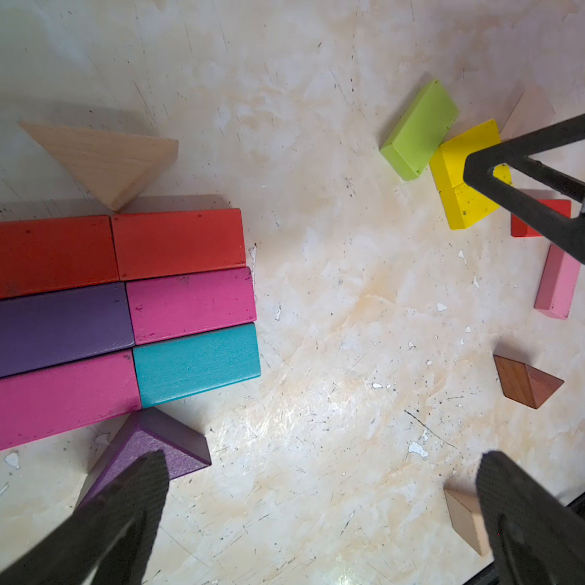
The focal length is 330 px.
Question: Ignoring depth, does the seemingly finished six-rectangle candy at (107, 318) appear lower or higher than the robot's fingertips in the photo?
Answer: In the photo, the seemingly finished six-rectangle candy at (107, 318) appears higher than the robot's fingertips.

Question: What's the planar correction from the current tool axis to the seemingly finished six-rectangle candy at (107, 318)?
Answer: The lateral and vertical move bringing the gripper in line with the seemingly finished six-rectangle candy at (107, 318) is 9.7 centimetres left and 0.6 centimetres up.

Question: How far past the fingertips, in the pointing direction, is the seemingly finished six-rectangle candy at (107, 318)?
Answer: Along the tool axis, the seemingly finished six-rectangle candy at (107, 318) sits beyond the tool tip by 6.7 centimetres.

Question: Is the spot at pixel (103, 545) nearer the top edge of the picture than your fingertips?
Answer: No.

